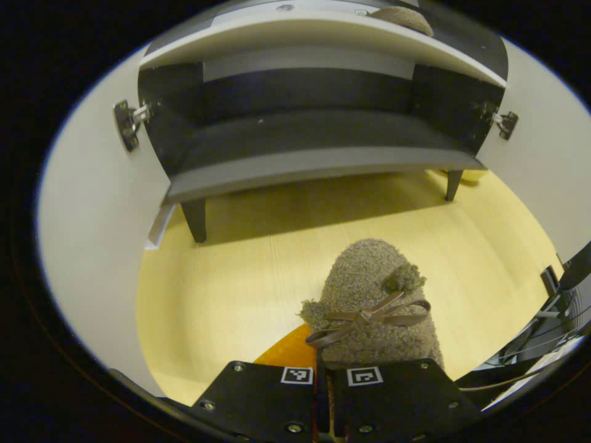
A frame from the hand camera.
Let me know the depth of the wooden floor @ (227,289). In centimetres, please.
20
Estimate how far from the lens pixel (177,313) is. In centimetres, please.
18
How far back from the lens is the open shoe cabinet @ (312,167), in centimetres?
17
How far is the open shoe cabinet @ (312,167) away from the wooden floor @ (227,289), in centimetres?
17
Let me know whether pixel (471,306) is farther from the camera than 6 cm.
Yes.
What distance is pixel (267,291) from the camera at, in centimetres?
19
